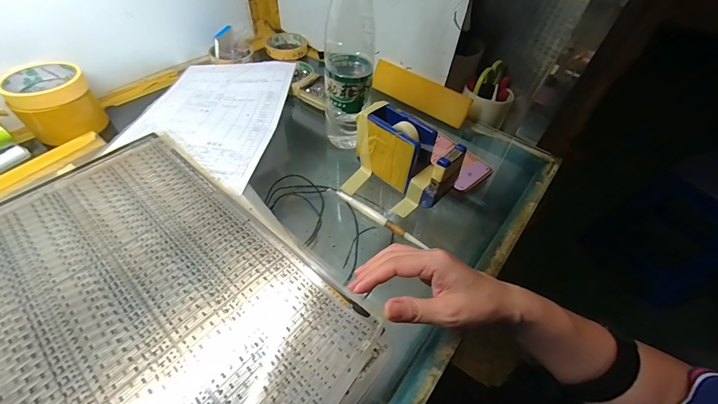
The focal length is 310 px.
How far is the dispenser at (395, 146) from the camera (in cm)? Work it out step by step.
Edges: (367, 121), (431, 163)
Physical span parallel to the image plane ≈ 9.8 cm
Span in pixels = sqrt((431 - 367)^2 + (163 - 121)^2) = 77 px
Distance = focal length * physical span / span in pixels = 310 * 9.8 / 77 = 39.5 cm
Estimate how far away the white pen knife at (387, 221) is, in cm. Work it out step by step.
Edges: (335, 191), (427, 249)
Physical span parallel to the image plane ≈ 13.2 cm
Span in pixels = sqrt((427 - 335)^2 + (249 - 191)^2) = 109 px
Distance = focal length * physical span / span in pixels = 310 * 13.2 / 109 = 37.5 cm
